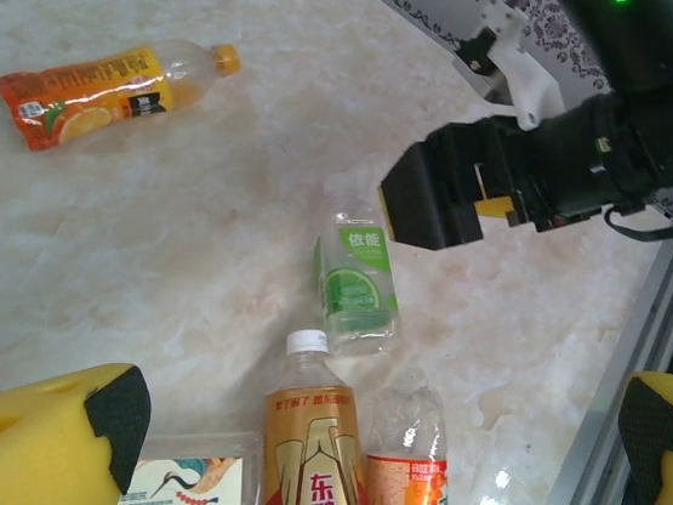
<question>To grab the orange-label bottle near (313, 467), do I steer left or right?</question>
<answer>left</answer>
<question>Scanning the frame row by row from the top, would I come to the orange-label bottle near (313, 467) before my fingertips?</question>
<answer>no</answer>
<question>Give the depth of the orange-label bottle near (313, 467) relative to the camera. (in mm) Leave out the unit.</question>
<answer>291</answer>
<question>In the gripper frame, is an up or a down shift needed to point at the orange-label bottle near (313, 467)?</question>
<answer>down</answer>
